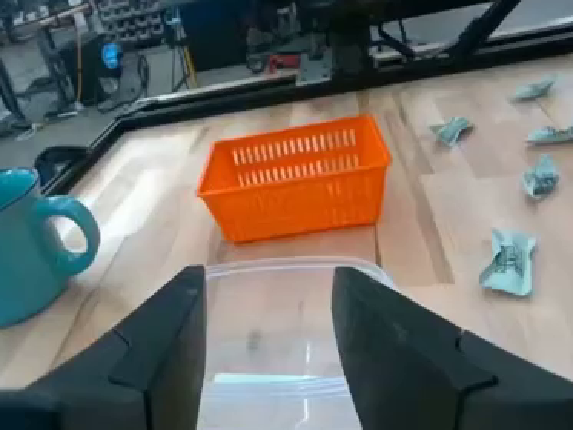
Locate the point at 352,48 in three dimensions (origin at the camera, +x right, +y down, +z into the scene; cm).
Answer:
(8.0, -20.8, 62.8)

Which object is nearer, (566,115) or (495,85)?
(566,115)

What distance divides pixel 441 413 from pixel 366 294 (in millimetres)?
29

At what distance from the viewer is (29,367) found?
11.16 inches

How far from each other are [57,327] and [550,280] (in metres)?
0.287

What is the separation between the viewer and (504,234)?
0.301m

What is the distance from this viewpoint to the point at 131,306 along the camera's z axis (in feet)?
1.022

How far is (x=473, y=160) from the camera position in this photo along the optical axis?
37.1 cm

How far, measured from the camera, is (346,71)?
615 millimetres

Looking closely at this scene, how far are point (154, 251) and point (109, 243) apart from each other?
0.149 ft

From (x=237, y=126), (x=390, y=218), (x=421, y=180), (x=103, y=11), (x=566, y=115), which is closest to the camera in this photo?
(x=390, y=218)

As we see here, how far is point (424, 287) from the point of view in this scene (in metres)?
0.281

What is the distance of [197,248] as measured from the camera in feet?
1.149

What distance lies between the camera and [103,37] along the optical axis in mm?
3245

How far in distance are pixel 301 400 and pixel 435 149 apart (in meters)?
0.235

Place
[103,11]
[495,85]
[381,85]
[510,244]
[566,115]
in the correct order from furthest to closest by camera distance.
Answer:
1. [103,11]
2. [381,85]
3. [495,85]
4. [566,115]
5. [510,244]

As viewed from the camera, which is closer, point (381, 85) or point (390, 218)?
point (390, 218)

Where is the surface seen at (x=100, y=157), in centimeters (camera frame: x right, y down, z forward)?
(-20.9, -6.5, 53.6)

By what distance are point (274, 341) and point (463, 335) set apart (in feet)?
0.650

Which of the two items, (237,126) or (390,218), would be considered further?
(237,126)

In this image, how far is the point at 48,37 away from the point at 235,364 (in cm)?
360.4

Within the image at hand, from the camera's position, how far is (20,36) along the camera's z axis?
3.280m

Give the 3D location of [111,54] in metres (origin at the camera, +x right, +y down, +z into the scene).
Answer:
(-1.213, -1.113, 3.295)
